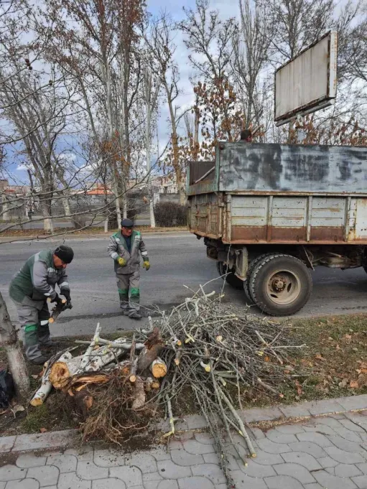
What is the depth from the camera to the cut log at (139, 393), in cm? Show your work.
Edge pixels: (139, 376), (135, 410)
Physical size parallel to the image plane ~ 27.3 cm
Size in pixels = sqrt((139 - 135)**2 + (410 - 376)**2) = 34 px
Focal length ~ 340 px
Depth = focal length * physical size / size in pixels = 340 * 27.3 / 34 = 273.0 cm
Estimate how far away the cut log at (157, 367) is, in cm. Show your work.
Edge pixels: (158, 357), (158, 379)
Physical size parallel to the image plane ~ 18.6 cm
Size in pixels = 379 - 357 = 22 px
Depth = focal length * physical size / size in pixels = 340 * 18.6 / 22 = 287.5 cm
